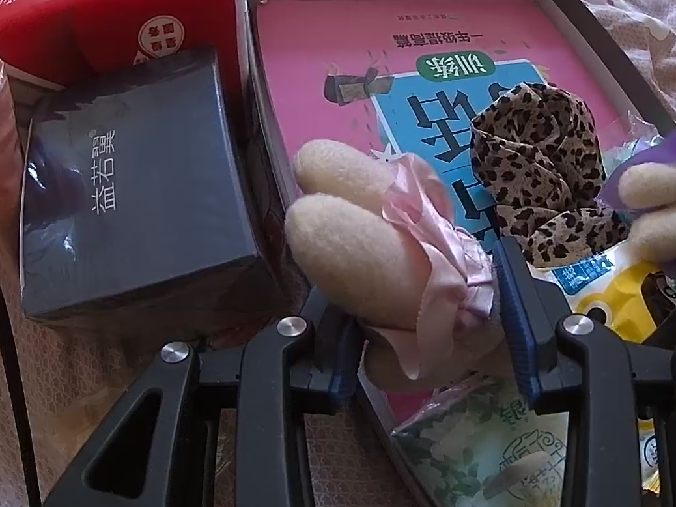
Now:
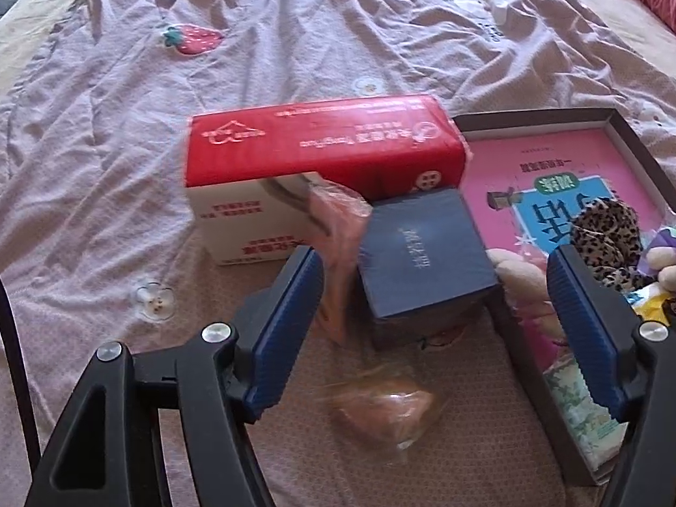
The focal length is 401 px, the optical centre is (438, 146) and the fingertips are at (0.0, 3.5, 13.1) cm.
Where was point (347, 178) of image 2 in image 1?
[22, 44]
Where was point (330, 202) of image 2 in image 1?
out of view
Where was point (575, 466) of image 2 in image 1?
out of view
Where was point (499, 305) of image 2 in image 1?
[297, 298]
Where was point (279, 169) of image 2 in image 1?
out of view
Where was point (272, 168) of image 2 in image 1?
out of view
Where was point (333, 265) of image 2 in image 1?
out of view
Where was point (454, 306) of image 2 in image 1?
[183, 295]
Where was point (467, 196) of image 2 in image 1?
[265, 74]
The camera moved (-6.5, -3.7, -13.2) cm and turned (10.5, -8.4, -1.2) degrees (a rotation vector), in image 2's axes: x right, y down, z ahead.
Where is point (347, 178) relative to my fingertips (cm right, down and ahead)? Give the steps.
In image 1: (22, 44)
Lens distortion: too large to triangulate
Depth ≈ 22.7 cm
Right of the camera = (x − centre x) × depth ÷ focal length = (347 − 438) × 22.7 ÷ 401 = -5.2 cm
Down from the camera = (y − centre y) × depth ÷ focal length = (178 − 146) × 22.7 ÷ 401 = 1.8 cm
Offset = (right, down, depth) − fingertips = (-5.2, 1.8, 22.7) − (0.0, 3.5, 13.1) = (-5.2, -1.7, 9.6) cm
If I closed now, would that point be between the fingertips? no
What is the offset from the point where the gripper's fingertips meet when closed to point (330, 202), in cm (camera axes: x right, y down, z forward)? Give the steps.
In image 1: out of view, so can't triangulate
Depth ≈ 20.0 cm
Right of the camera ≈ -5.5 cm
Down from the camera ≈ 2.9 cm
Offset = (right, down, depth) − fingertips = (-5.5, 2.9, 20.0) − (0.0, 3.5, 13.1) = (-5.5, -0.6, 6.9) cm
If I closed now, would that point be between the fingertips? no
